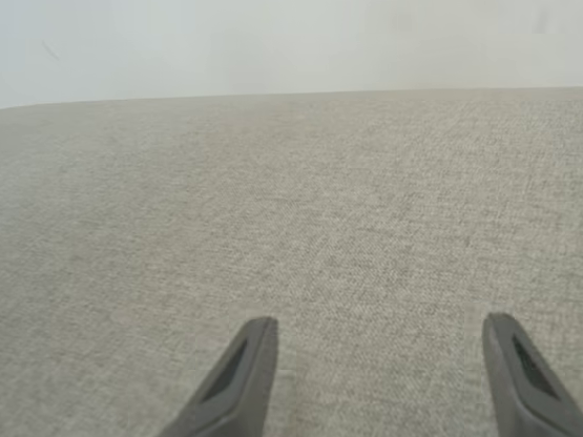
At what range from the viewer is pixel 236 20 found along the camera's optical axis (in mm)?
560

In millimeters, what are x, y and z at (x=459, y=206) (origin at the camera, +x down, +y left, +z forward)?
(-5, -54, 163)

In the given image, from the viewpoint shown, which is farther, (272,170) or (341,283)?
(272,170)

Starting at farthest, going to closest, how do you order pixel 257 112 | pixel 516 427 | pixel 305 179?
1. pixel 257 112
2. pixel 305 179
3. pixel 516 427

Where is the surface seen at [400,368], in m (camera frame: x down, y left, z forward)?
(0.033, -0.024, 0.111)

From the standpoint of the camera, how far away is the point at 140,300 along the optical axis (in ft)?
0.53

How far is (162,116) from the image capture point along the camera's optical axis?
34.0 cm

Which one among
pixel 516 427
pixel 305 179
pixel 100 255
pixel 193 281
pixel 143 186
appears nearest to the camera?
pixel 516 427

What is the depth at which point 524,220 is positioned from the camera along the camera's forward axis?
147mm

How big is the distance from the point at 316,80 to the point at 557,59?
0.23m

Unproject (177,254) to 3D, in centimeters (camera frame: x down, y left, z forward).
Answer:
(1.2, 3.6, 17.9)

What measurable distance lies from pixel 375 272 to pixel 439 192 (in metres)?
0.05

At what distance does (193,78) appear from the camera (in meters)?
0.62

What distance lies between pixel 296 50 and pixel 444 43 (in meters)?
0.15

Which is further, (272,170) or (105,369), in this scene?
(272,170)

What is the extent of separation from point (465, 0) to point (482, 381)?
408mm

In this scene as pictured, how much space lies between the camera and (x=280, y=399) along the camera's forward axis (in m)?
0.11

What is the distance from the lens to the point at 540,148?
0.618ft

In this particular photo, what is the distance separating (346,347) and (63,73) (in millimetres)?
690

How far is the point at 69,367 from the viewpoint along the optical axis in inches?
5.69

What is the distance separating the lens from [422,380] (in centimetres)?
10.6

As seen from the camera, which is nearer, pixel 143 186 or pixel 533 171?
pixel 533 171

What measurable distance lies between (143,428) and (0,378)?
0.175 ft
